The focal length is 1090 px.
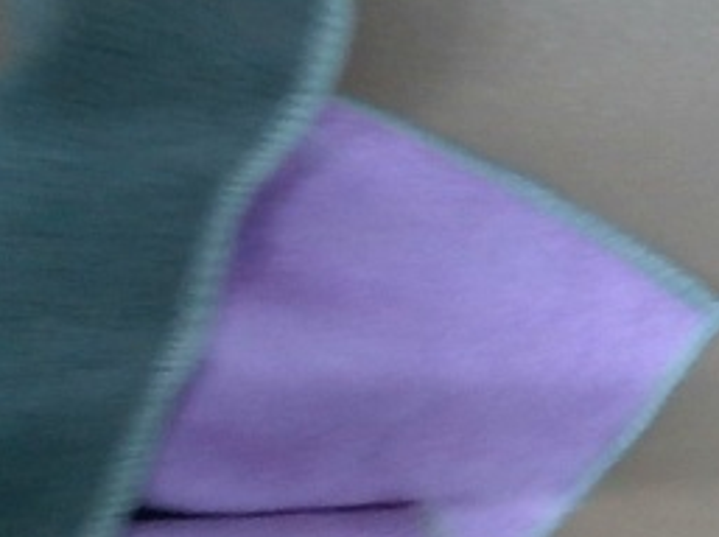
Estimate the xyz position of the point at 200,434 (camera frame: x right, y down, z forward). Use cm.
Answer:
(-3.6, 3.7, 24.5)

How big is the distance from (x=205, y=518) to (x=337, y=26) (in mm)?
115

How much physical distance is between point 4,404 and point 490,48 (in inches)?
5.02

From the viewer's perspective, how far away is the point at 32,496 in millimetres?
241

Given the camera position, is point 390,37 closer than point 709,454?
Yes

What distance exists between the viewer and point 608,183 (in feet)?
0.75

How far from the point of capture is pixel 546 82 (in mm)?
222

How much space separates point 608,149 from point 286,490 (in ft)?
0.34

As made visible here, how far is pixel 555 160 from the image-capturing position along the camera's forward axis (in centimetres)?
22.7

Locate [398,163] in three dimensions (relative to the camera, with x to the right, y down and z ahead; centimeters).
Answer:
(0.8, -2.2, 22.8)

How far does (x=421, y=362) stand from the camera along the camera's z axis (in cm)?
24.0

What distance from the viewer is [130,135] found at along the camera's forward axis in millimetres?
219

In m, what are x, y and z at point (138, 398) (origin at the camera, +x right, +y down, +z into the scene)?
(-0.048, 0.028, 0.237)

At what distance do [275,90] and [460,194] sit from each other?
45 mm

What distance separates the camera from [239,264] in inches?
9.24

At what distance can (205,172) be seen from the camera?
0.728 ft

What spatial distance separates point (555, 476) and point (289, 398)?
0.06 meters

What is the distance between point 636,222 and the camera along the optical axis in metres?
0.23

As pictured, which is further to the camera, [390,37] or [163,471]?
[163,471]
